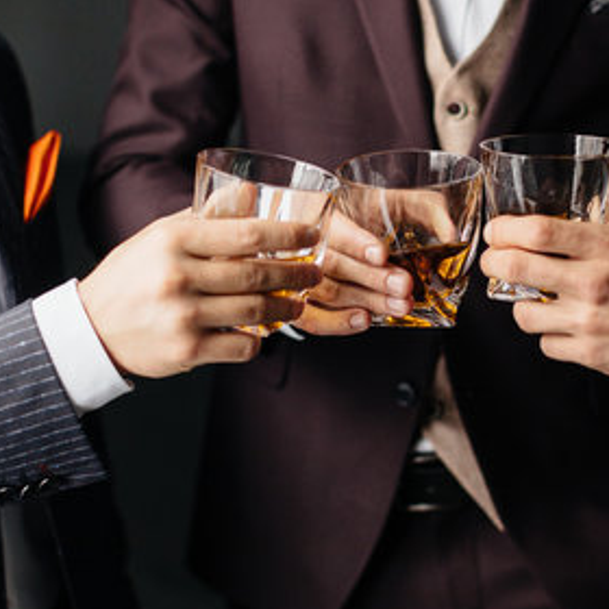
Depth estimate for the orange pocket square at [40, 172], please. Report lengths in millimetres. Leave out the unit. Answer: 1080
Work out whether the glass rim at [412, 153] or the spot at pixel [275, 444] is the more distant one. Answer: spot at pixel [275, 444]
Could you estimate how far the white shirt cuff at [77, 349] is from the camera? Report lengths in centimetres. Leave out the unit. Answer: 90.8
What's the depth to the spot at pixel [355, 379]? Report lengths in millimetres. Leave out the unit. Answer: 1139
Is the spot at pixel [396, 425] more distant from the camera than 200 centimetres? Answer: no
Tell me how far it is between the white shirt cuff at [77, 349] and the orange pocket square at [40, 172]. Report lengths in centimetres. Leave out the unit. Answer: 22.3
